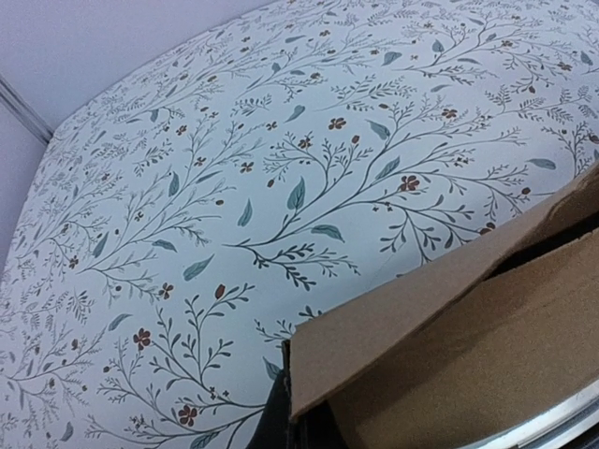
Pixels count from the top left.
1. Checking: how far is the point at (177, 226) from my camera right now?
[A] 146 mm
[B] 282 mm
[B] 282 mm
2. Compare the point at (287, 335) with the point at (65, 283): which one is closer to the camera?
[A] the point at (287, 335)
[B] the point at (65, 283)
[A] the point at (287, 335)
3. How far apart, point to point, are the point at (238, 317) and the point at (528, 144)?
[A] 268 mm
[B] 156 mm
[A] 268 mm
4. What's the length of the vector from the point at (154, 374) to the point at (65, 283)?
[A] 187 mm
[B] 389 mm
[A] 187 mm
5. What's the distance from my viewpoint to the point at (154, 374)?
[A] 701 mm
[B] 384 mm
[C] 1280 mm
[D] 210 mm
[D] 210 mm
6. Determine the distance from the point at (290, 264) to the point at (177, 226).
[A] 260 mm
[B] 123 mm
[B] 123 mm
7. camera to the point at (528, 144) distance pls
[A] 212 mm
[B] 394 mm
[A] 212 mm
